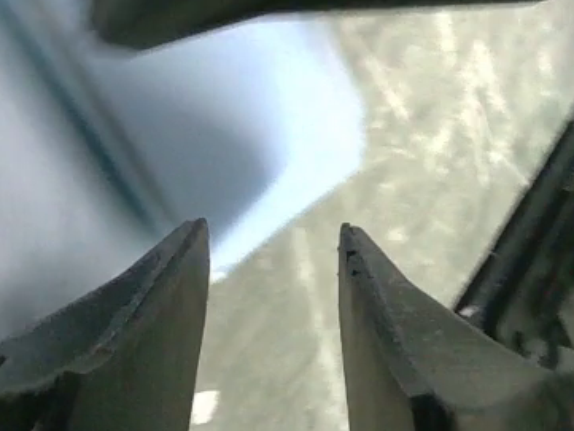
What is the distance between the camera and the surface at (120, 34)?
around 4.3 inches

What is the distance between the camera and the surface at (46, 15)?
around 6.0 inches

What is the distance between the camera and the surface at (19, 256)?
around 6.3 inches

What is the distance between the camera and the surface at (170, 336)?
around 4.4 inches

